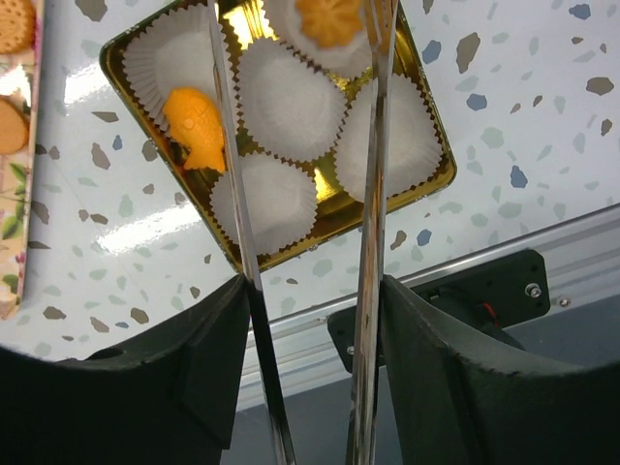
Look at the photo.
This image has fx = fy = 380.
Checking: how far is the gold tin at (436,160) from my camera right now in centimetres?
Along the camera's viewing axis, the gold tin at (436,160) is 27.2 centimeters out.

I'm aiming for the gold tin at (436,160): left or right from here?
Aligning the TCP with the gold tin at (436,160) requires a shift to the right.

